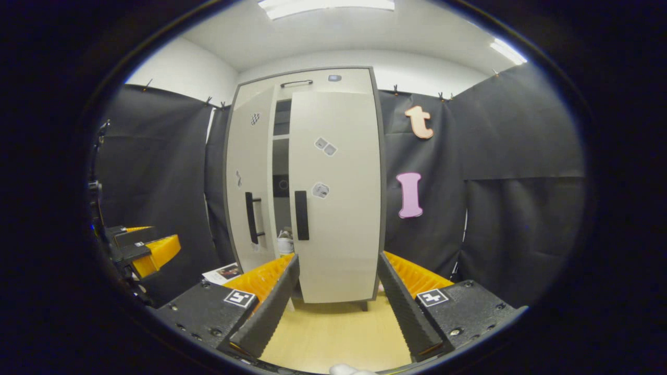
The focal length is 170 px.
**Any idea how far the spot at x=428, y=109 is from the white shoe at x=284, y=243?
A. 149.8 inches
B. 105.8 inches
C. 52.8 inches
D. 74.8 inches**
C. 52.8 inches

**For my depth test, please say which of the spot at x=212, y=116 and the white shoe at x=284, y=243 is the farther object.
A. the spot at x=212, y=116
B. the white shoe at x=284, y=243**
A. the spot at x=212, y=116

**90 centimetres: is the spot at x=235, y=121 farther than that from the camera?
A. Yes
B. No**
B. No

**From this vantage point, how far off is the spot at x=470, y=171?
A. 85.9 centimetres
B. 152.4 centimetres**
A. 85.9 centimetres

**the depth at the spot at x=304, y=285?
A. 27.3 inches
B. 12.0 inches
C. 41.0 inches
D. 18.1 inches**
D. 18.1 inches

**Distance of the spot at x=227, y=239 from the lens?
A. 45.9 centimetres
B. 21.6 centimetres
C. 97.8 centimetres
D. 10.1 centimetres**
C. 97.8 centimetres

